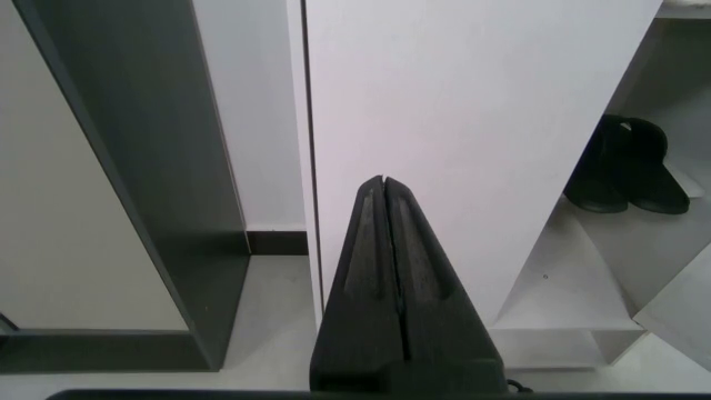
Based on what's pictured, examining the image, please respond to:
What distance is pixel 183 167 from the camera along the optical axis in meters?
0.53

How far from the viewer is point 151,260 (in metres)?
0.48

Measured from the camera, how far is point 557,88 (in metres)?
0.32

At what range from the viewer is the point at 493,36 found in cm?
28.6

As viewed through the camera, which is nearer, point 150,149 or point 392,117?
point 392,117

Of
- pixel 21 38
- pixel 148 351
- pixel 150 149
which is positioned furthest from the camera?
pixel 148 351

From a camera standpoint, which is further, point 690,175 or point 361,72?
point 690,175

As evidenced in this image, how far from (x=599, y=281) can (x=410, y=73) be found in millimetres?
595

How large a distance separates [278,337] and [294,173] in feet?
1.11

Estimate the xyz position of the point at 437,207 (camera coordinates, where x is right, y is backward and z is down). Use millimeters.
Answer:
(95, -409, 2)

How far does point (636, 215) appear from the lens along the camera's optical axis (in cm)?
61.9

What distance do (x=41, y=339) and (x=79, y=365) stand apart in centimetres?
7.9

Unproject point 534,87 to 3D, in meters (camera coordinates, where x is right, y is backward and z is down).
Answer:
(0.158, -0.315, -0.102)

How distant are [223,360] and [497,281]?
1.774ft

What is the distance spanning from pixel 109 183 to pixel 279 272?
1.699ft

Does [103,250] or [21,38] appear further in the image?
[103,250]

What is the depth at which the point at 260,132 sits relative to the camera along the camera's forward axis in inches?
27.04

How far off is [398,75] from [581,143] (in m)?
0.20

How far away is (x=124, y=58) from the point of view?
1.289 feet

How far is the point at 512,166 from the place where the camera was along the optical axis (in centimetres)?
37.2

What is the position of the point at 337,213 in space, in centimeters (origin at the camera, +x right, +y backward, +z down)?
(-1.7, -41.2, 0.9)

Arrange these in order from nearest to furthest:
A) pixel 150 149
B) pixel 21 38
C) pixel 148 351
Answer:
pixel 21 38 → pixel 150 149 → pixel 148 351

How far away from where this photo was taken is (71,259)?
0.47 meters
